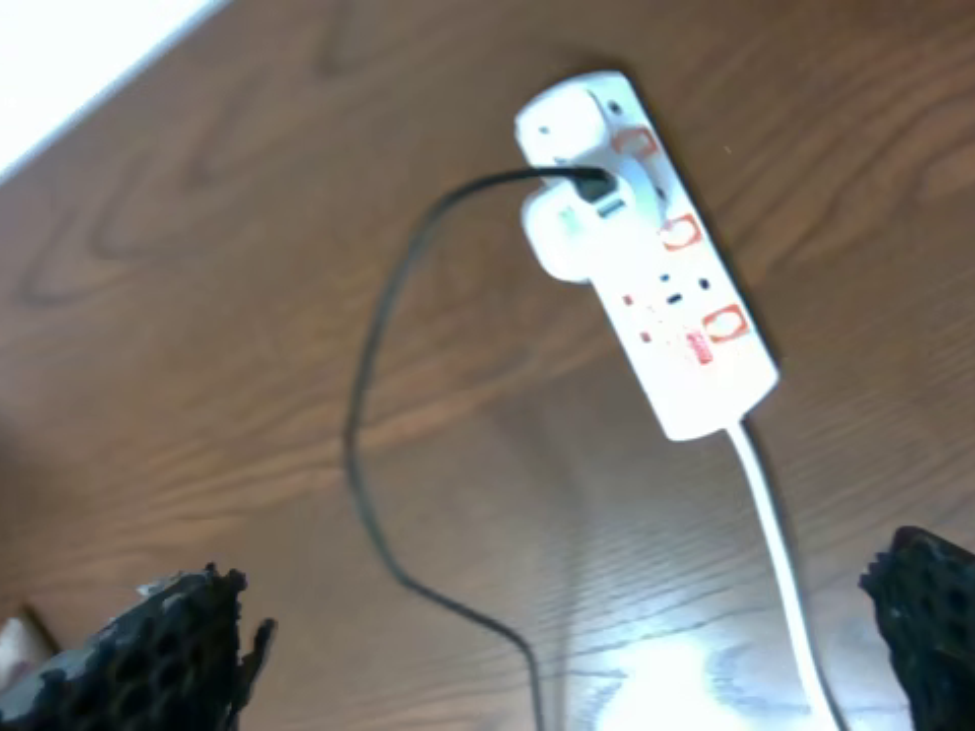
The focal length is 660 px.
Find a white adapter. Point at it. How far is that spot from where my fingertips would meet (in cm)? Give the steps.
Where the fingertips would meet: at (530, 604), depth ≈ 9.5 cm
White adapter: at (622, 240), depth ≈ 32.7 cm
Forward = object depth − fingertip depth = 32.7 − 9.5 = 23.2 cm
Right of the fingertips ≈ 4.5 cm
Down from the fingertips ≈ -9.5 cm
Distance = √(forward² + right² + down²) = √(23.2² + 4.5² + (-9.5)²) = 25.5 cm
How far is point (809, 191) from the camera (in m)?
0.35
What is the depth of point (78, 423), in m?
0.53
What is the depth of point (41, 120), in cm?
51.7
